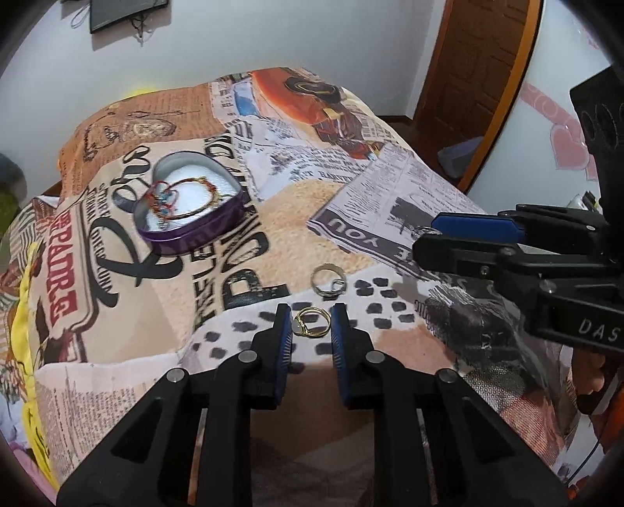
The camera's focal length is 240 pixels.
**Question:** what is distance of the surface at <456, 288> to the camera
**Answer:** Maybe 15.3 centimeters.

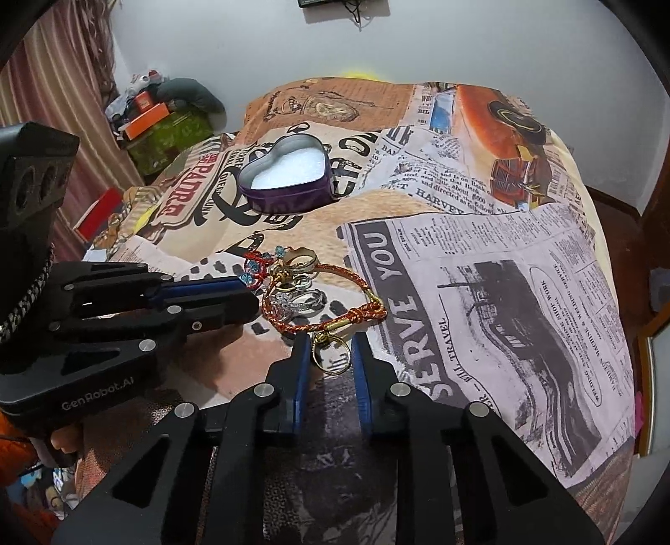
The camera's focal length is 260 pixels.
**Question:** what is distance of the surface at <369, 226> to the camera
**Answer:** Maybe 18.6 centimeters.

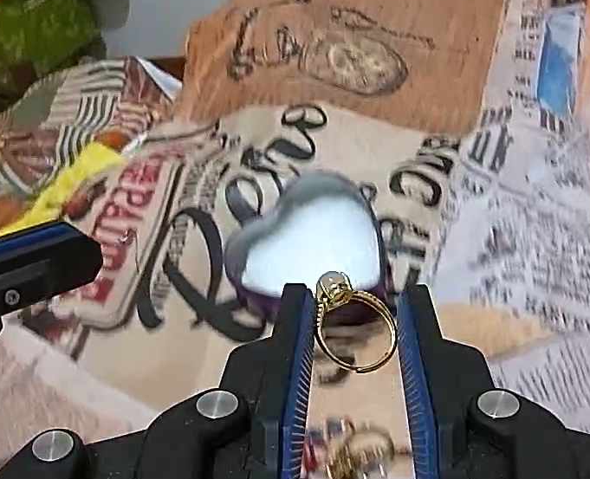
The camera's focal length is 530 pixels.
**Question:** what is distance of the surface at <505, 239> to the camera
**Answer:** Maybe 33.2 centimeters.

